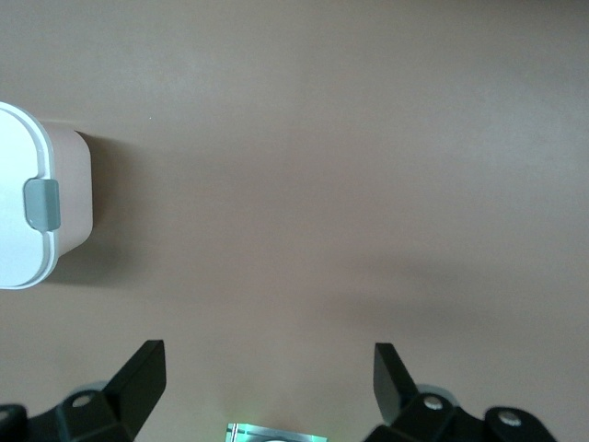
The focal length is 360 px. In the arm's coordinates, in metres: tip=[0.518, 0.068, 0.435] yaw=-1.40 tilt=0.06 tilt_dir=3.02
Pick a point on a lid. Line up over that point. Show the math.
Lid: at (29, 189)
Where the gripper would land: (292, 213)
Gap right in the picture: about -0.313 m
Gap up in the picture: about 0.059 m
Picture right, in the arm's axes = (cos(yaw), sin(yaw)) = (cos(-1.40), sin(-1.40)) = (0.170, -0.985)
Picture up, in the arm's axes = (-sin(yaw), cos(yaw)) = (0.985, 0.170)
Move = gap right * picture right + gap up * picture up = -0.313 * (0.170, -0.985) + 0.059 * (0.985, 0.170) = (0.005, 0.318) m
Goal = tip + move = (0.518, 0.068) + (0.005, 0.318) = (0.523, 0.386) m
Distance to move = sqrt(0.005^2 + 0.318^2) = 0.318 m
Lined up to begin with (within 0.02 m)? 0.318 >= 0.02, so no
